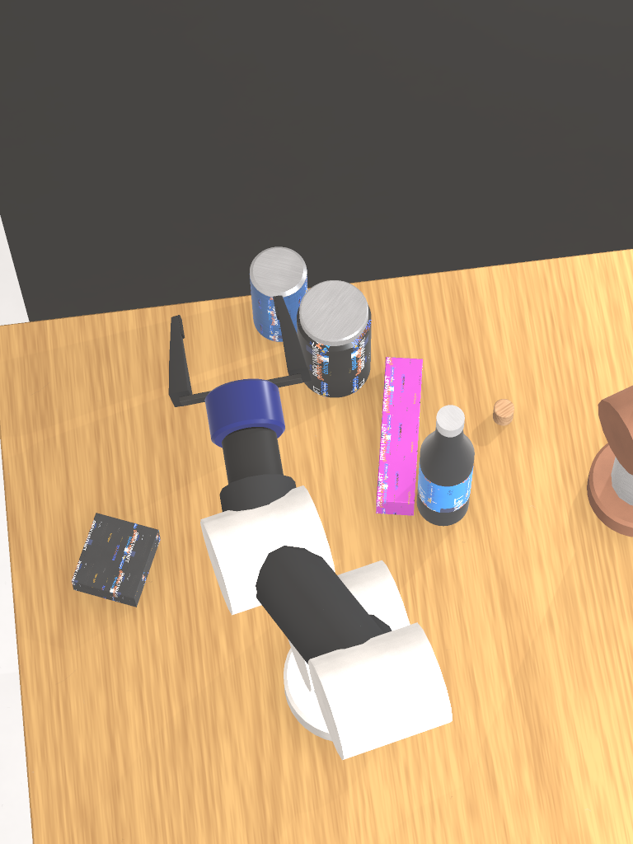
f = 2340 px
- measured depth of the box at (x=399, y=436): 9 ft
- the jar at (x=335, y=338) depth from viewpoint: 9 ft
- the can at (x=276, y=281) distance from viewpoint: 9 ft
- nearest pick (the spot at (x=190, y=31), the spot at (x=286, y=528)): The spot at (x=286, y=528)
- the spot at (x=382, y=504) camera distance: 9 ft
